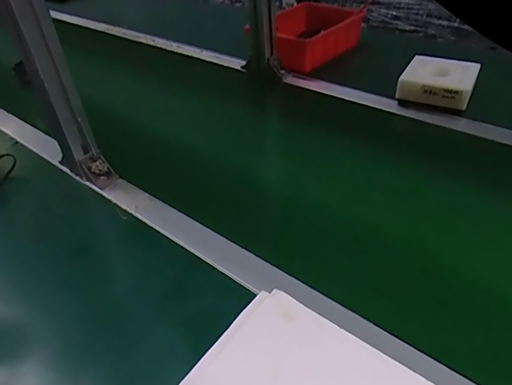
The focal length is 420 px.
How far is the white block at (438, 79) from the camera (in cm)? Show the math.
Endpoints: (401, 74), (474, 87)
Physical span ≈ 13.7 cm
Span in pixels = √((474 − 401)² + (87 − 74)²) = 74 px
Distance from the camera = focal length × physical span / span in pixels = 420 × 13.7 / 74 = 77.8 cm
